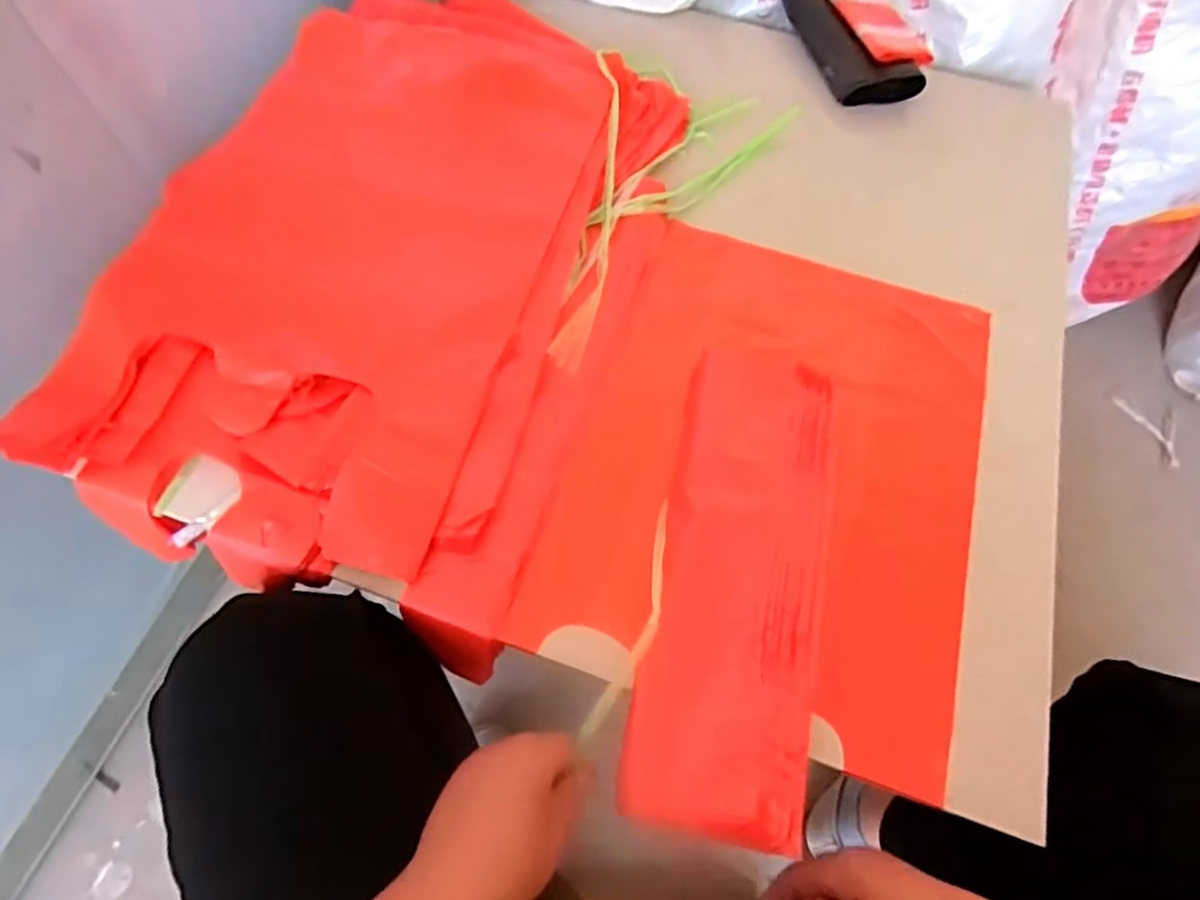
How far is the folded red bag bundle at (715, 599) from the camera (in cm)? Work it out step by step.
Endpoints: (769, 351), (702, 835)
Actual span ≈ 36.0 cm
Span in pixels = √((769 - 702)² + (835 - 351)²) = 489 px
Focal length ≈ 650 px
Distance = focal length × actual span / span in pixels = 650 × 36.0 / 489 = 47.9 cm
